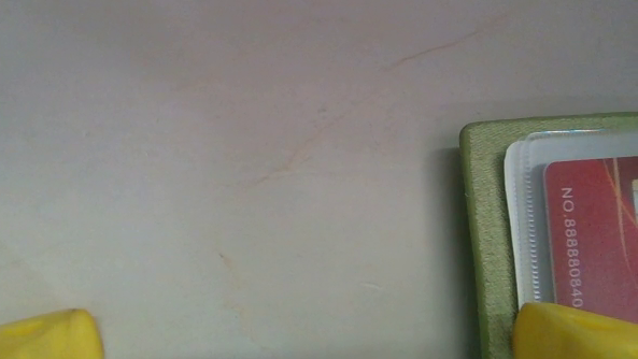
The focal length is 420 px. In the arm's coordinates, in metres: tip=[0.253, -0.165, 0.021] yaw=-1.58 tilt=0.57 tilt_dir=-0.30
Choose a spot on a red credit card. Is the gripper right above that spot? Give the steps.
Red credit card: at (591, 194)
Spot straight below the gripper: (295, 318)
Gap right in the picture ≈ 0.065 m
Gap up in the picture ≈ 0.029 m
Picture right, in the arm's axes = (cos(yaw), sin(yaw)) = (cos(-1.58), sin(-1.58)) = (-0.009, -1.000)
Picture up, in the arm's axes = (-sin(yaw), cos(yaw)) = (1.000, -0.009)
Move = gap right · picture right + gap up · picture up = 0.065 · (-0.009, -1.000) + 0.029 · (1.000, -0.009) = (0.028, -0.065) m
Goal = tip + move = (0.253, -0.165) + (0.028, -0.065) = (0.281, -0.230) m
Length of the move = √(0.028² + (-0.065)²) = 0.071 m
Lined up (within 0.02 m)? 0.071 ≥ 0.02, so no
